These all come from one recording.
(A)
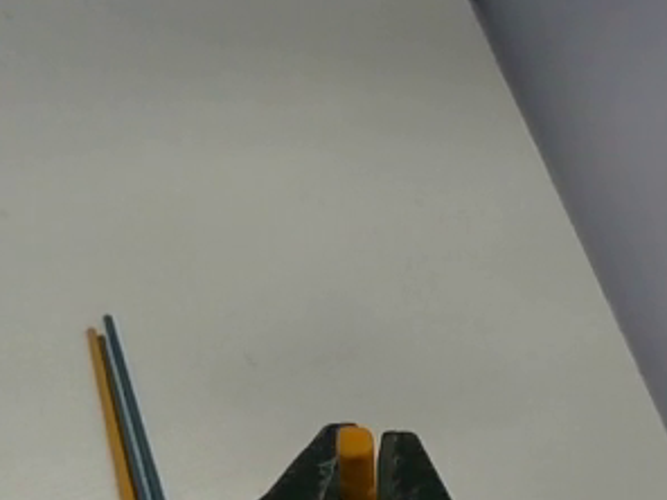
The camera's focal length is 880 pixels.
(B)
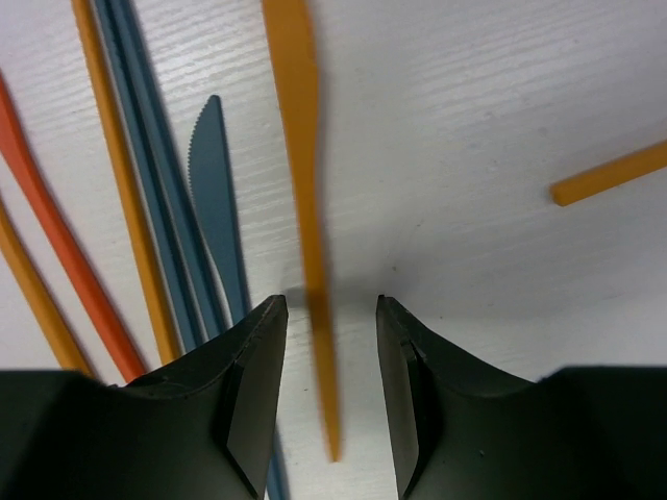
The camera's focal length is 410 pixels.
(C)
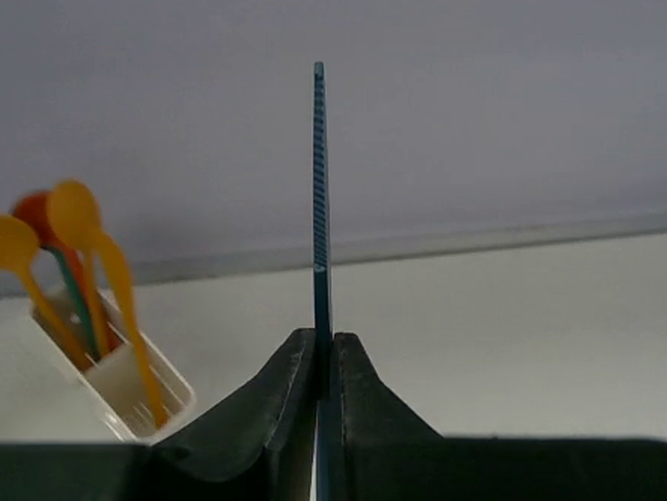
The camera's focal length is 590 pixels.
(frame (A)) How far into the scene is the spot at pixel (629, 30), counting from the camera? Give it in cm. I'd estimate 76.8 centimetres.
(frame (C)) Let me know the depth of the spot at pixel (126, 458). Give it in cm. The spot at pixel (126, 458) sits about 3.8 centimetres away.
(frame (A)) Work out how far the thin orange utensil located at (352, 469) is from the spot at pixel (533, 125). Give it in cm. I'd say 77.2 centimetres.
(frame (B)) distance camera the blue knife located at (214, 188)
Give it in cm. That's 14.1 centimetres.
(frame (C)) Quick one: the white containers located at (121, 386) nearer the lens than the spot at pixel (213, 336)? Yes.
